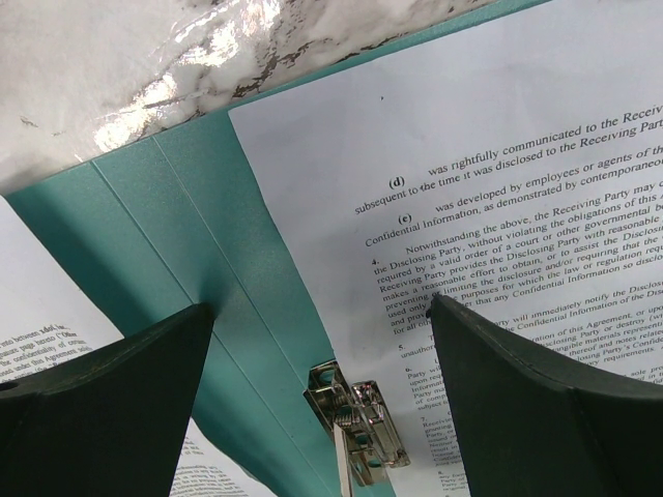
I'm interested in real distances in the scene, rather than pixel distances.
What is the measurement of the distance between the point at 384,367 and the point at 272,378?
0.154ft

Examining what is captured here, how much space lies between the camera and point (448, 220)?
129mm

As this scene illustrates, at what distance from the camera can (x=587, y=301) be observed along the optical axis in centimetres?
14.8

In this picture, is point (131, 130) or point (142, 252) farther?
point (142, 252)

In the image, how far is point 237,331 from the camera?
15.6cm

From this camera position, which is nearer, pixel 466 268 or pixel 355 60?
pixel 355 60

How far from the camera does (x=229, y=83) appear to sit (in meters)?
0.11

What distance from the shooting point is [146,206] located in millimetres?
127

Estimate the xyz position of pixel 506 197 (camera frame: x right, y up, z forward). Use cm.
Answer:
(5.3, 1.7, 12.5)

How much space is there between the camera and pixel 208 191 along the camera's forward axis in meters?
0.12

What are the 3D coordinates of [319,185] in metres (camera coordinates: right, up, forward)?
(-0.004, 0.021, 0.123)

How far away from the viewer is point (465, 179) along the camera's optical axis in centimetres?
12.2

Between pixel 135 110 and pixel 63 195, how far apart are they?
0.04m

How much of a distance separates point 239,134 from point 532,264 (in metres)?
0.10

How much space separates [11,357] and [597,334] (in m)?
0.23

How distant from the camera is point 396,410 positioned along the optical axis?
0.593 feet

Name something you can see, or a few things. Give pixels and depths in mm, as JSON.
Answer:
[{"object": "spine clip", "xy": [355, 419], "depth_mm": 182}, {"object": "folder", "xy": [188, 228], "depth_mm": 132}]
